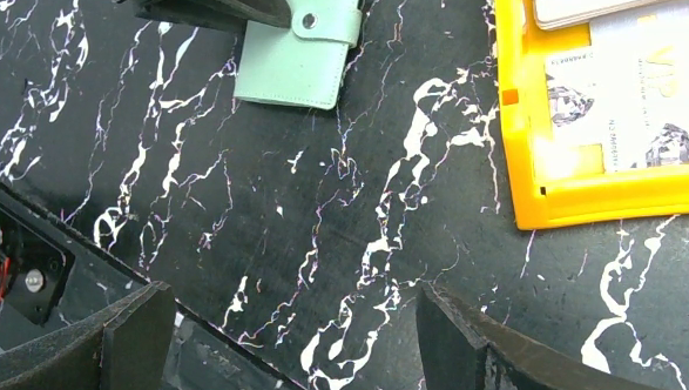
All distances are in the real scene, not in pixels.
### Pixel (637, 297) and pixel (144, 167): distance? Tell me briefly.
About 341 mm.

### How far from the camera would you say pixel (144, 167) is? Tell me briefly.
391 mm, roughly.

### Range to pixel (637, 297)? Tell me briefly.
Maybe 271 mm.

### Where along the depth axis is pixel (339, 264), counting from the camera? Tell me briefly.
Around 329 mm.

